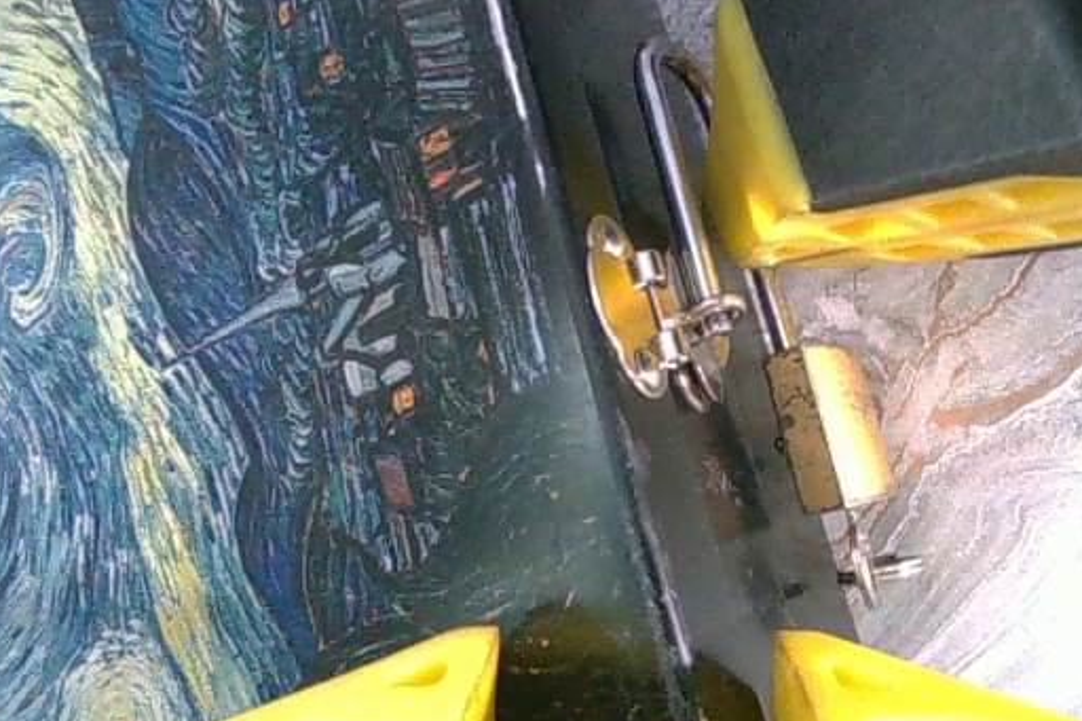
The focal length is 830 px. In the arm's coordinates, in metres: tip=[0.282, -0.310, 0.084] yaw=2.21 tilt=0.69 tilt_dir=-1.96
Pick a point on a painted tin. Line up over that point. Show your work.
Painted tin: pixel (216, 286)
Where the gripper would land: (629, 677)
Offset right in the image ≈ -0.062 m
Offset up in the image ≈ 0.050 m
Image right, in the arm's axes = (cos(yaw), sin(yaw)) = (cos(2.21), sin(2.21)) = (-0.597, 0.803)
Image up, in the arm's axes = (-sin(yaw), cos(yaw)) = (-0.803, -0.597)
Move = offset right × image right + offset up × image up = -0.062 × (-0.597, 0.803) + 0.050 × (-0.803, -0.597) = (-0.003, -0.080) m
Goal = tip + move = (0.282, -0.310) + (-0.003, -0.080) = (0.279, -0.390) m
Length of the move = √((-0.003)² + (-0.080)²) = 0.080 m
Lined up already (within 0.02 m)? 0.080 ≥ 0.02, so no
